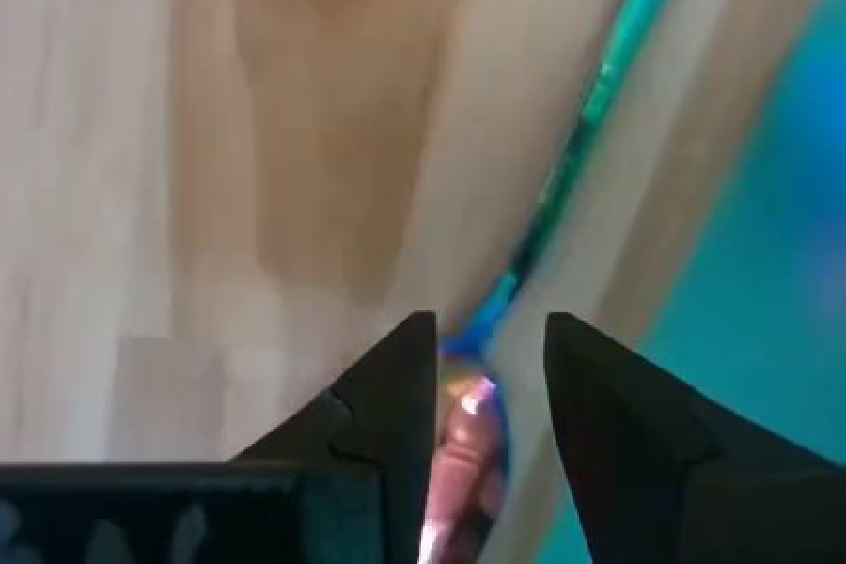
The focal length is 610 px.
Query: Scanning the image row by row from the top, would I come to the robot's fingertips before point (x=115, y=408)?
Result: yes
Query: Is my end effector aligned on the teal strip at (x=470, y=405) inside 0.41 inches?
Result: no
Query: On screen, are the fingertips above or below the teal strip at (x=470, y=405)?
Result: above
